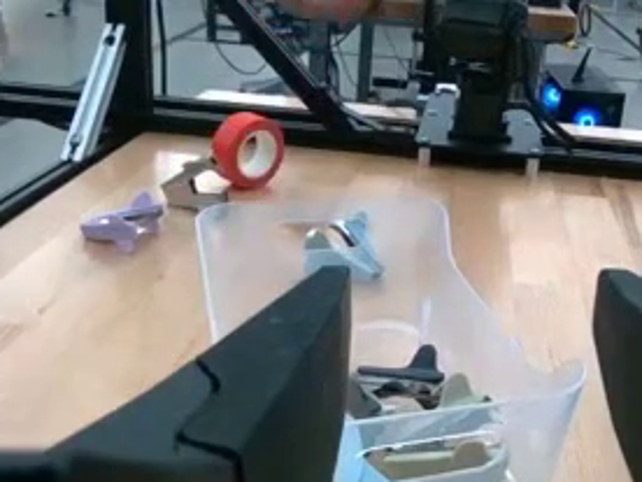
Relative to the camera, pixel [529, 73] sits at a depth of 71.7 centimetres.
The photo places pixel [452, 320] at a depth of 43.1 centimetres.
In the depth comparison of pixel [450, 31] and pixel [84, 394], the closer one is pixel [84, 394].
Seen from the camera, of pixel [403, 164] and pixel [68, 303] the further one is pixel [403, 164].
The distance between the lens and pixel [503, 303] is 49.5 centimetres.
